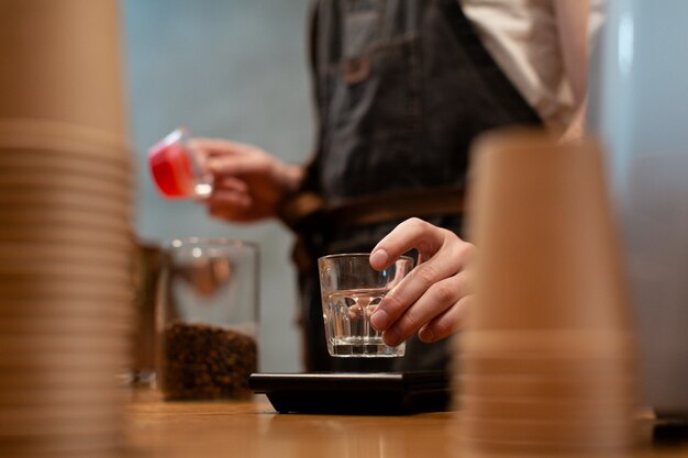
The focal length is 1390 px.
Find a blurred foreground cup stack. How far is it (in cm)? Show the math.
Position in the image: (544, 303)
Endpoints: (533, 130), (555, 450)
Size in the image = √((555 − 533)² + (450 − 130)²) = 321 px
True size ≈ 17.1 cm
Depth = focal length × true size / size in the image = 1390 × 17.1 / 321 = 74.0 cm
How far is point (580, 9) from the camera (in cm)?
142.8
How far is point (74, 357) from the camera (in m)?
0.753
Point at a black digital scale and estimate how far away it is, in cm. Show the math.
Position in the image: (354, 391)
Endpoints: (251, 387), (448, 393)
Size in the image = √((448 − 251)² + (393 − 387)²) = 197 px
True size ≈ 14.9 cm
Depth = focal length × true size / size in the image = 1390 × 14.9 / 197 = 105.1 cm
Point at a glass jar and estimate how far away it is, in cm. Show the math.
Position in the image: (207, 319)
Endpoints: (202, 398), (212, 238)
Size in the image = √((212 − 202)² + (398 − 238)²) = 160 px
True size ≈ 16.2 cm
Depth = focal length × true size / size in the image = 1390 × 16.2 / 160 = 140.7 cm
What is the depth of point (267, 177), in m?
1.815
